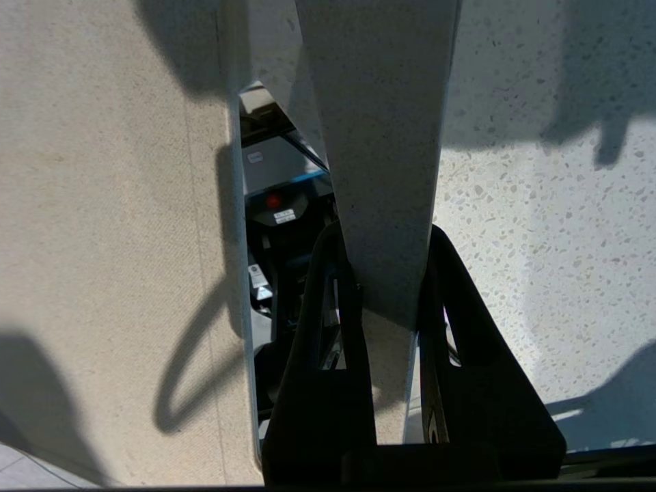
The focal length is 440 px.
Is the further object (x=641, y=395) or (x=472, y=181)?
(x=641, y=395)

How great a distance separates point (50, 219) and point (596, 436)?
15.35 inches

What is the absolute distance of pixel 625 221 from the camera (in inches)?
9.07

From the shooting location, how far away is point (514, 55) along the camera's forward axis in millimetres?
189

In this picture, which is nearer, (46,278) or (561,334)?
(46,278)

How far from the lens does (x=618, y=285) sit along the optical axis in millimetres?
253

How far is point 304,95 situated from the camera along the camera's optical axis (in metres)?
0.196

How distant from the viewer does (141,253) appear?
0.715ft

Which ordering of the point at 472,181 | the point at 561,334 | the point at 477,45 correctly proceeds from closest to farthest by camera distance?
the point at 477,45 → the point at 472,181 → the point at 561,334

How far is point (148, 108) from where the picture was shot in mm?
185

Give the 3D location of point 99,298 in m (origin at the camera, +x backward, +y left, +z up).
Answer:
(-0.234, 0.121, -0.028)

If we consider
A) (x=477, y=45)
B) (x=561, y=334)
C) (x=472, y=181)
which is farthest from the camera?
(x=561, y=334)

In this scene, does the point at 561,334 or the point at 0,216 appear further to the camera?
the point at 561,334

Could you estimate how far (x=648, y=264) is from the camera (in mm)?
244

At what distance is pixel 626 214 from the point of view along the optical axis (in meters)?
0.228

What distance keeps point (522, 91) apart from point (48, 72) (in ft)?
0.670

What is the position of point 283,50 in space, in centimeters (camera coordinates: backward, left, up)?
(-18.8, 1.9, 8.4)

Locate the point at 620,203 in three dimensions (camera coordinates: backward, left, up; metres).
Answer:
(-0.225, -0.154, 0.022)

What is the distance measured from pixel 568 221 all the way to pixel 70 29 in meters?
0.248

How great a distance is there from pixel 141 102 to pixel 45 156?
5.8 centimetres

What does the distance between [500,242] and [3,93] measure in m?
0.247

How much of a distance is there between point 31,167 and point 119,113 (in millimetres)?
56

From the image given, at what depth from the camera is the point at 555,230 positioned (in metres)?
0.235
